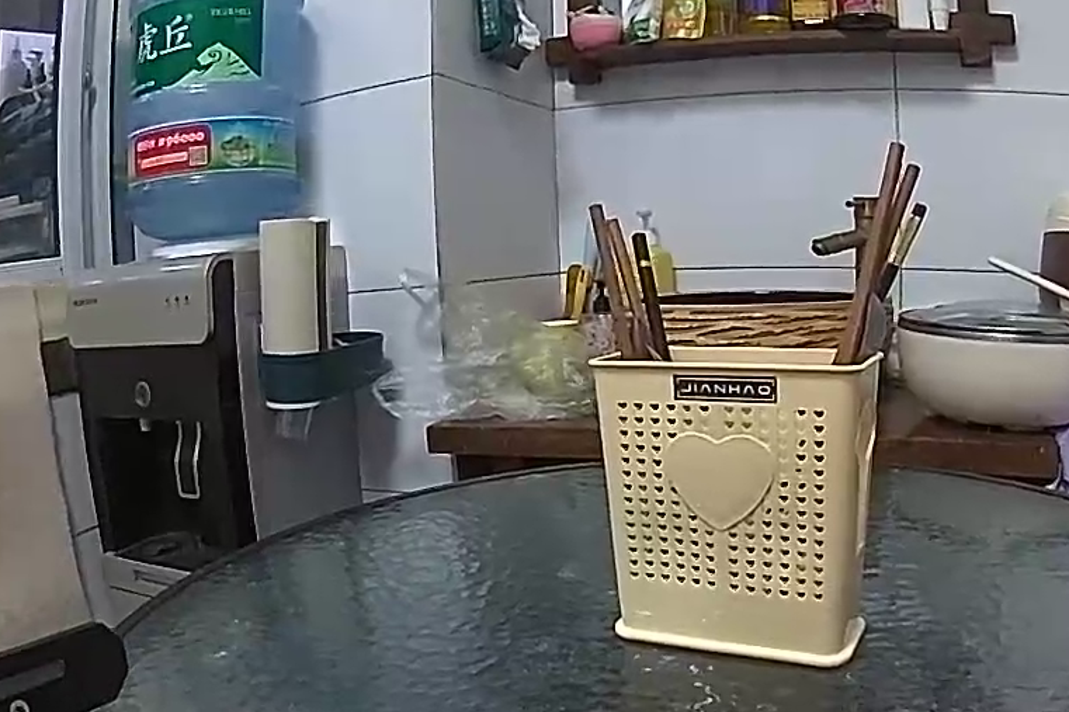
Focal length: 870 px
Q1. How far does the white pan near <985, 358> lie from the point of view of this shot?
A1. Around 91.5 cm.

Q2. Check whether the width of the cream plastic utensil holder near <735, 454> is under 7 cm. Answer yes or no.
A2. No.

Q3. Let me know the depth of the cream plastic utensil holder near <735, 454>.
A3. Estimated at 42.3 cm.

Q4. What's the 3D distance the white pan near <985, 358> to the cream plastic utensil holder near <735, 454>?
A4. Around 60.2 cm.

